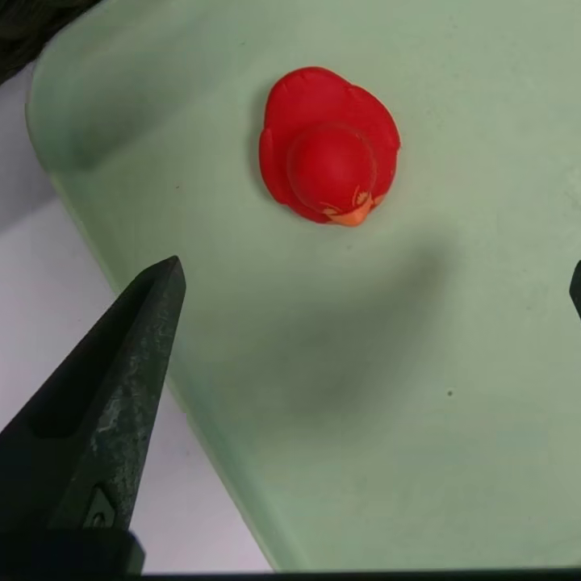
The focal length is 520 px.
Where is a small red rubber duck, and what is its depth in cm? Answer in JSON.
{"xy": [328, 140], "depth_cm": 15.4}
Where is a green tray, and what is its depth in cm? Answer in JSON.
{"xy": [390, 386], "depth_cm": 19.4}
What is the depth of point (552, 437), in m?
0.189
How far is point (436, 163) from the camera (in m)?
0.185
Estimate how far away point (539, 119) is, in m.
0.180
